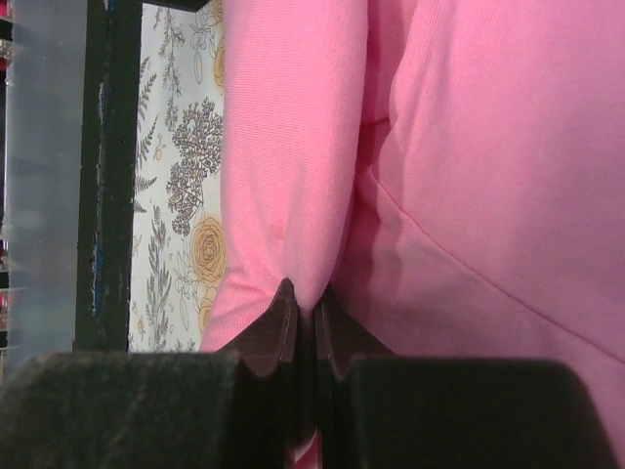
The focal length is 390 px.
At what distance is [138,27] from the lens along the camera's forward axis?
0.287 m

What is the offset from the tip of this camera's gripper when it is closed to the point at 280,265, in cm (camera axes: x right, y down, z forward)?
(-1.0, -1.0, -1.7)

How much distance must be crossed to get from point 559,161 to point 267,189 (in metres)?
0.085

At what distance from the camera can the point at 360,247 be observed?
0.435 feet

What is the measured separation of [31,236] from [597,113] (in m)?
0.637

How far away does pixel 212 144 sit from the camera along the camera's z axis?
21.9cm

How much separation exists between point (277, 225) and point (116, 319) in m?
0.254

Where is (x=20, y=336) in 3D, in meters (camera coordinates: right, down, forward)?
(-0.450, 0.151, 0.585)

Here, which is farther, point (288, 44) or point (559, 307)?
point (288, 44)

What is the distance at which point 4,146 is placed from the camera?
0.700 m

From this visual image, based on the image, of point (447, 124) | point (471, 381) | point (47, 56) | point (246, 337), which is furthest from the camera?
point (47, 56)

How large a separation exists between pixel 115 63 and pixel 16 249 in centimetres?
45.1

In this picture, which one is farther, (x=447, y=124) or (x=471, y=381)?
(x=447, y=124)

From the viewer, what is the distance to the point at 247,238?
0.469 ft

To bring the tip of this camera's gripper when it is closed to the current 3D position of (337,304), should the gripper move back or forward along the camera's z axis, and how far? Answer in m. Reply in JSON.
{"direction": "back", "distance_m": 0.034}

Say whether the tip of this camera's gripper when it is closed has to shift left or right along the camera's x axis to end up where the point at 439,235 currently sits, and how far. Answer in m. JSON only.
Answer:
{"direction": "right", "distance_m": 0.039}

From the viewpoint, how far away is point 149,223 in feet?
0.899

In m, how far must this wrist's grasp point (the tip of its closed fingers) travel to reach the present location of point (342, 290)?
0.016

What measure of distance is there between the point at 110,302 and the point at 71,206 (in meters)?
0.140

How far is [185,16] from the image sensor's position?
0.785ft

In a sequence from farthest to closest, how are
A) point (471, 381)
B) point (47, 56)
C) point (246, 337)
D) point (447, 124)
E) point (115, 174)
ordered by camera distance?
point (47, 56) > point (115, 174) > point (447, 124) > point (246, 337) > point (471, 381)

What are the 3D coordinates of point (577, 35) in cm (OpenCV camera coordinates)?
(6.4, -4.9, 9.1)

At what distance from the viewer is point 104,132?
33.6 cm

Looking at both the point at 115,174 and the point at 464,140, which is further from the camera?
the point at 115,174

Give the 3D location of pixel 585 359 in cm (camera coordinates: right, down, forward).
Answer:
(6.5, 2.9, 9.1)

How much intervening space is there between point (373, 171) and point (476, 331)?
0.059m

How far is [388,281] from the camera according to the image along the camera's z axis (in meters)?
0.125
